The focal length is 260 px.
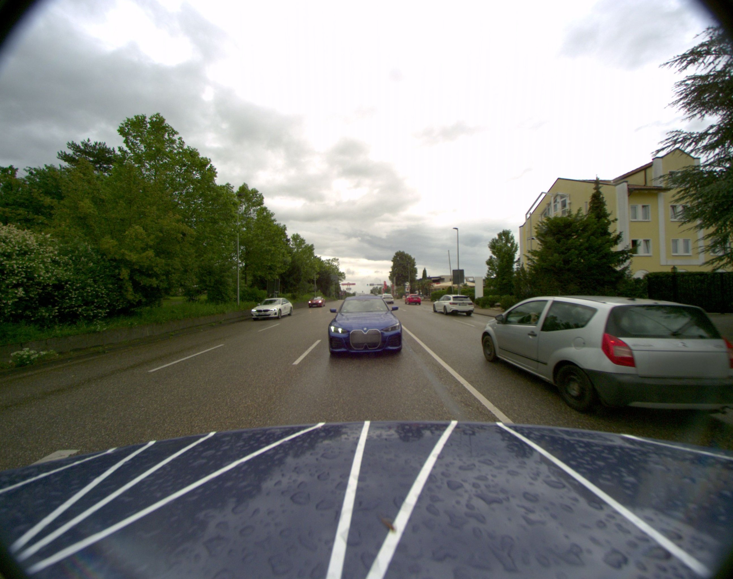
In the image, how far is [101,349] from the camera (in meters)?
8.47

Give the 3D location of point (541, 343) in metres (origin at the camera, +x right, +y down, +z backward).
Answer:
(2.61, 0.77, -3.86)

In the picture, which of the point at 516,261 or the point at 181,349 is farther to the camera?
the point at 516,261

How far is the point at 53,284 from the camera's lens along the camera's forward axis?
7555 millimetres

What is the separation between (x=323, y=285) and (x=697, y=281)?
5930 centimetres

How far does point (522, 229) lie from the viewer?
36682 millimetres

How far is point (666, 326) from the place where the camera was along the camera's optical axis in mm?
2419

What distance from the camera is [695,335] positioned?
2.17 m

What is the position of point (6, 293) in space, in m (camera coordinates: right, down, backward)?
(-9.05, 0.02, -6.44)

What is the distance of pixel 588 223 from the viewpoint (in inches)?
546

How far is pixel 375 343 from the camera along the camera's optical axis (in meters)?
6.07

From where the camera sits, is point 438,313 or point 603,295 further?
point 438,313

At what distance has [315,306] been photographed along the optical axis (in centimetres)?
3258

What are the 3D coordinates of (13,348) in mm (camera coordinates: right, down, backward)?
(-8904, 1416, -6463)

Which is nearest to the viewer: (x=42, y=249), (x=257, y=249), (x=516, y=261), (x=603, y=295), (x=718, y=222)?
(x=42, y=249)

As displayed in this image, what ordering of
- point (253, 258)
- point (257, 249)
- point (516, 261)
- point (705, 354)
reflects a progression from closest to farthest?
point (705, 354)
point (253, 258)
point (257, 249)
point (516, 261)

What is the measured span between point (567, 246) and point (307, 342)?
48.2 feet

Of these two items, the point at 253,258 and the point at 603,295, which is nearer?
the point at 603,295

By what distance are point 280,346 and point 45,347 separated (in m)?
6.09

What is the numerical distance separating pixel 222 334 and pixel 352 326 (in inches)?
335

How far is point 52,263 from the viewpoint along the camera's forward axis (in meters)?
7.98

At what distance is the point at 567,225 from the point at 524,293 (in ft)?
14.3

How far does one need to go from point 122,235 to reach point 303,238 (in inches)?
1277
